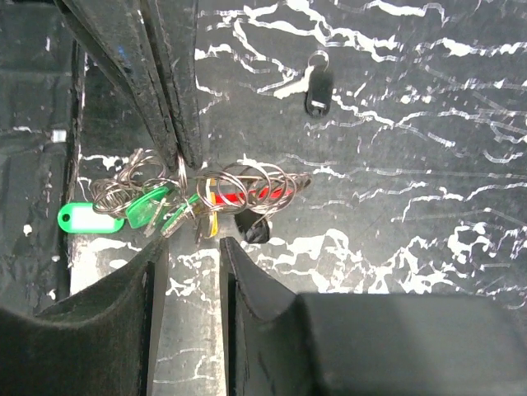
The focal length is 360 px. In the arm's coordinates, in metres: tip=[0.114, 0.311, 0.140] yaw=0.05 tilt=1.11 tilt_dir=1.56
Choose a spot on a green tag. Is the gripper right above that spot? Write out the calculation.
Green tag: pixel (80, 220)
Going straight down, the gripper lands at: (176, 263)
Gap right in the image ~ -0.072 m
Gap up in the image ~ 0.031 m
Image right, in the arm's axes = (cos(yaw), sin(yaw)) = (cos(0.05), sin(0.05)) = (0.999, 0.050)
Image up, in the arm's axes = (-sin(yaw), cos(yaw)) = (-0.050, 0.999)
Move = gap right * image right + gap up * image up = -0.072 * (0.999, 0.050) + 0.031 * (-0.050, 0.999) = (-0.073, 0.027) m
New position = tip + move = (0.114, 0.311) + (-0.073, 0.027) = (0.041, 0.338) m
Distance to move = sqrt((-0.073)**2 + 0.027**2) = 0.078 m
Lined up (within 0.02 m)? 0.078 >= 0.02, so no
